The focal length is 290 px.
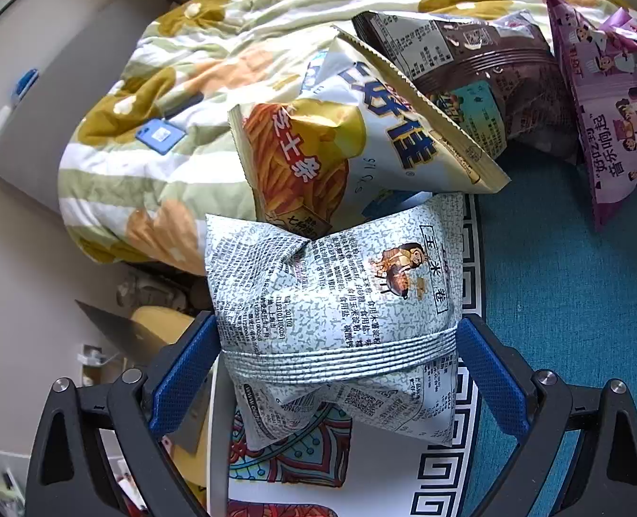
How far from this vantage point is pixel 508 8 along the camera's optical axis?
0.36 m

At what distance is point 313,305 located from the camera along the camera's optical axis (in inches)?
3.38

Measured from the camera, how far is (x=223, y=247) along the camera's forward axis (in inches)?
4.19

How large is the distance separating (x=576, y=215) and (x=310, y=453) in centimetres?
19.5

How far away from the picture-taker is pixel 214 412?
115mm

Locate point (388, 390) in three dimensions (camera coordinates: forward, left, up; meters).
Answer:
(0.085, -0.021, -0.043)

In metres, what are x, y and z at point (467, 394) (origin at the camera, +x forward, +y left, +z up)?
(0.115, -0.069, -0.066)

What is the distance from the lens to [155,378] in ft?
0.23

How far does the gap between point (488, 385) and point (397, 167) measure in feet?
0.28

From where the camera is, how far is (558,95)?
8.9 centimetres

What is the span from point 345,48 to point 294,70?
19.62 inches

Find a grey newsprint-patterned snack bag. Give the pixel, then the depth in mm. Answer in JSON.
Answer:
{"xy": [337, 305], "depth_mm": 85}

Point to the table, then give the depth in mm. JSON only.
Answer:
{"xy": [579, 324], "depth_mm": 101}

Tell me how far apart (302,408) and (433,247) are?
0.07 m

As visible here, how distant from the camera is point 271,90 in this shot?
509 mm

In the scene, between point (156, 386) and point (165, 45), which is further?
point (165, 45)

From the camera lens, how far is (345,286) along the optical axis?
89 mm

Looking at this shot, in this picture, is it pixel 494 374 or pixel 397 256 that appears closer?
pixel 494 374
